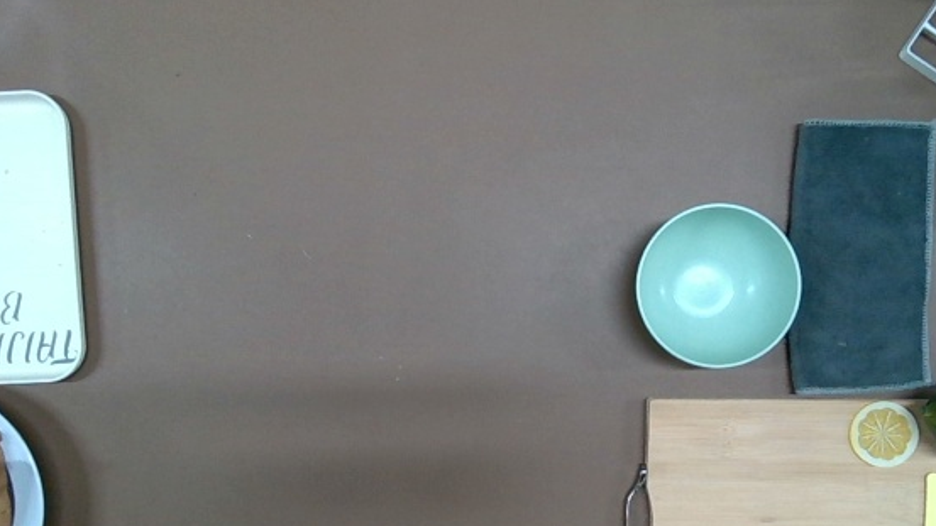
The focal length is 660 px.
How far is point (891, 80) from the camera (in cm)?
57.0
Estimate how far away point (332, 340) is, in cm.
59.4
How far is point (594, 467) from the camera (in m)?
0.590
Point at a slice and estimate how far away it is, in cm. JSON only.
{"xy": [882, 428], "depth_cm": 56.9}
